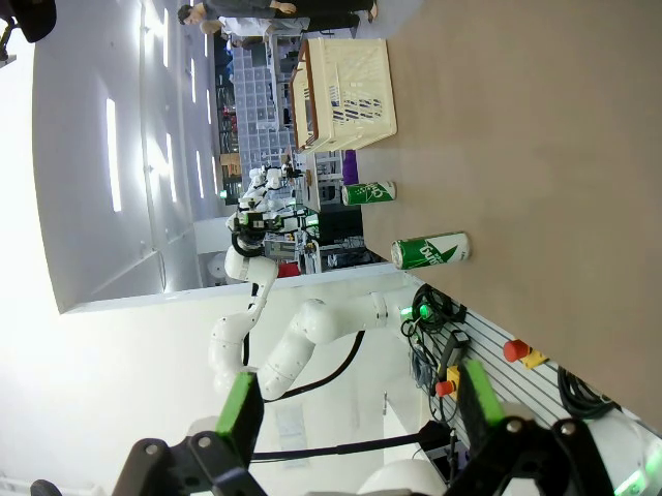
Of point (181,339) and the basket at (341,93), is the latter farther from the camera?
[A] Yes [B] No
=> [B]
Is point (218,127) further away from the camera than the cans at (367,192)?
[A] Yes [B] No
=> [A]
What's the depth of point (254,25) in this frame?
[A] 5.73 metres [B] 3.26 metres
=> [B]
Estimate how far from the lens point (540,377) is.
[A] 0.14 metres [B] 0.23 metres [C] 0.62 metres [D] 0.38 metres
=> [C]
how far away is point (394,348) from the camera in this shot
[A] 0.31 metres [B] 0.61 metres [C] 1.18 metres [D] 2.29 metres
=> [D]
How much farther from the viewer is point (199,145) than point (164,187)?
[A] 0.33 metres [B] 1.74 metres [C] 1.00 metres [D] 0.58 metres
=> [B]
